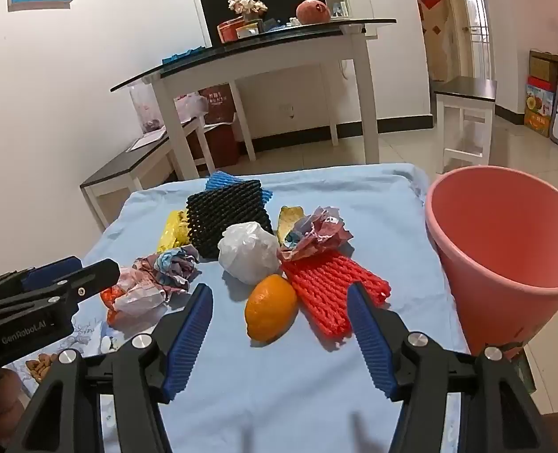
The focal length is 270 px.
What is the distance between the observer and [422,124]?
1.825m

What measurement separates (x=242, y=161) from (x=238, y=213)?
1.711m

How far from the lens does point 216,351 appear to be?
21.1 centimetres

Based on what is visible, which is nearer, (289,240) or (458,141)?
(289,240)

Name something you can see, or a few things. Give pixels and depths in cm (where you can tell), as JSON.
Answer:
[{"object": "orange peel", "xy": [270, 308], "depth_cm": 21.0}, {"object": "red net", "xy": [328, 290]}, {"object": "pink bin", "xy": [513, 255], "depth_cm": 29.0}]

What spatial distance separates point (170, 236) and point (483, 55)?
335.1 centimetres

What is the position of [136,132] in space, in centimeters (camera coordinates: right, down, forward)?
(-87.9, -57.5, 144.4)

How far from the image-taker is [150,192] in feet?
1.641

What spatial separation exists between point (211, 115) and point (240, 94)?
0.266m

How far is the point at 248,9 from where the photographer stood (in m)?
1.093

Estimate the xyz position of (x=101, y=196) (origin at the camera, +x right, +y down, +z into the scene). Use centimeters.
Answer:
(-81.0, -13.0, 104.8)

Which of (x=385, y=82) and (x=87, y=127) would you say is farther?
(x=385, y=82)

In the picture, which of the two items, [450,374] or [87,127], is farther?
[87,127]

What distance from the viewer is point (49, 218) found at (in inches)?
31.40

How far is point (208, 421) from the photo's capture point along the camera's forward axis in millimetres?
156

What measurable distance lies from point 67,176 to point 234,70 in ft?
2.796

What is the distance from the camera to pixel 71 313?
111 millimetres

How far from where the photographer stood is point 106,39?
102.8 cm
